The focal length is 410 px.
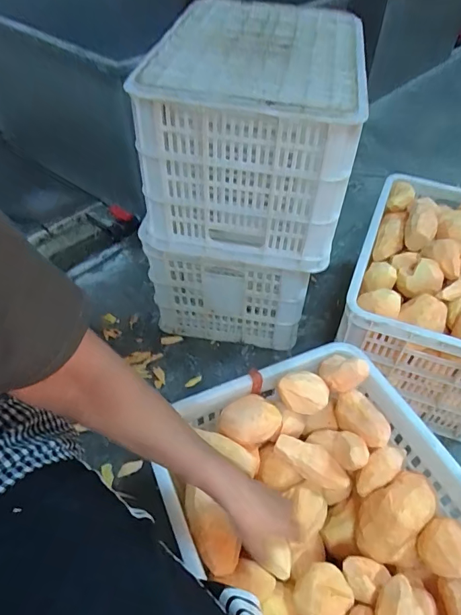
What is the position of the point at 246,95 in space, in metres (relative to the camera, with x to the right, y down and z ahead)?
(0.024, -0.296, 0.613)

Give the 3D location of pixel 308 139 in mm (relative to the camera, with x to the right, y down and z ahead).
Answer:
(118, -246, 632)

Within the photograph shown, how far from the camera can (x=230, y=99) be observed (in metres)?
0.61

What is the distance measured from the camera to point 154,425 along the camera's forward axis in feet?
1.29

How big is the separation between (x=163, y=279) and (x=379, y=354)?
468 mm

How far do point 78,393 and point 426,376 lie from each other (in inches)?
24.71

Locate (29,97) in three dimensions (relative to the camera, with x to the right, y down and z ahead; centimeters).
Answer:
(-62.7, -65.1, 140.4)

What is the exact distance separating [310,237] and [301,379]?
10.87 inches

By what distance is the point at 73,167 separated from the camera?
142.9 centimetres

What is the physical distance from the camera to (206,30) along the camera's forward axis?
33.55 inches

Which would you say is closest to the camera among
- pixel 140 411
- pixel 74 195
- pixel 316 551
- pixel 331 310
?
pixel 140 411

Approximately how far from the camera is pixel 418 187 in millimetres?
1028

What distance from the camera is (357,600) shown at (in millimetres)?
480

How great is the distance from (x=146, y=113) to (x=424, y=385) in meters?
0.67

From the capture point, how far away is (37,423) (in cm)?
41.7

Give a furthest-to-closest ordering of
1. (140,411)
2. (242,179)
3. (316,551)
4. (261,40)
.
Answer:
(261,40) > (242,179) > (316,551) > (140,411)

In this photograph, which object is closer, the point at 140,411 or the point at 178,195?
the point at 140,411

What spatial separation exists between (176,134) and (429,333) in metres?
0.51

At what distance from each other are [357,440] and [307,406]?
0.09 m

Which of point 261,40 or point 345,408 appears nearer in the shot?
point 345,408

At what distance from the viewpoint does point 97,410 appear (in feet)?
1.26

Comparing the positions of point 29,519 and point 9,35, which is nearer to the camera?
point 29,519

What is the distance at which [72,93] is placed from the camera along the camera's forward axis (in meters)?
1.33
